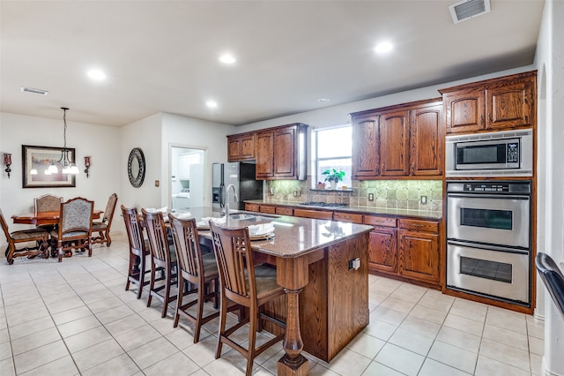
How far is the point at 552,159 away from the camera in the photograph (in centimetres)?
182

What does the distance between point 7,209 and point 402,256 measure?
7084 mm

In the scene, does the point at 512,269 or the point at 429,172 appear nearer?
the point at 512,269

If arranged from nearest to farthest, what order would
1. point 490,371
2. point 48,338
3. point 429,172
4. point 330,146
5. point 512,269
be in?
point 490,371, point 48,338, point 512,269, point 429,172, point 330,146

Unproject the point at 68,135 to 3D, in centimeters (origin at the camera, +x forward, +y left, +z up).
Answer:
(613, 465, 114)

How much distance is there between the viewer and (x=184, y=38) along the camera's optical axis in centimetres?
262

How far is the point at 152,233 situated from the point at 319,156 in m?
3.36

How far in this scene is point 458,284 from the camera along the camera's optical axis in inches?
125

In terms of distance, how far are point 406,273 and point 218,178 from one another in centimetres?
403

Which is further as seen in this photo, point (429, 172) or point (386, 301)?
point (429, 172)

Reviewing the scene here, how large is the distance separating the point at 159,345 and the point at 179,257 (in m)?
0.70

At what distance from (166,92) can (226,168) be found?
2.05 m

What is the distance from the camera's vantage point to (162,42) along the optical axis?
2703 millimetres

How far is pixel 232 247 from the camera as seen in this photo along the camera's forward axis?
1.87 metres

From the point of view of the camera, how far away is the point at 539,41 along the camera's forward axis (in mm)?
2531

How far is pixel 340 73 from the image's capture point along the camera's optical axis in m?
3.49

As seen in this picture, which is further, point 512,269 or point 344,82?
point 344,82

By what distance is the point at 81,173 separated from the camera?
20.9 ft

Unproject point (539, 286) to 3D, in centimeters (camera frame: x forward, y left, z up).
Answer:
(266, -244, -93)

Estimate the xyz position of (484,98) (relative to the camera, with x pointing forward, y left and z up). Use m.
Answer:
(3.03, -2.17, 0.96)

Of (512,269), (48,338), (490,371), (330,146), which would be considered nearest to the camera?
(490,371)

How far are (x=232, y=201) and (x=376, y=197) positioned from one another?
112 inches

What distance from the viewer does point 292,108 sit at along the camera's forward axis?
17.0 feet
